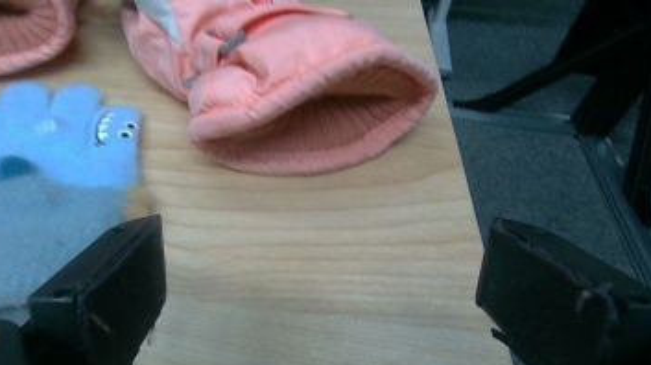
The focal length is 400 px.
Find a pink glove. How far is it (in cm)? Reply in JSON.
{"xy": [305, 91], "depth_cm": 13.4}
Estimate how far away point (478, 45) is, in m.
1.486
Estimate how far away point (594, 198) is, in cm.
99.6
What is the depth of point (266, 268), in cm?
13.7
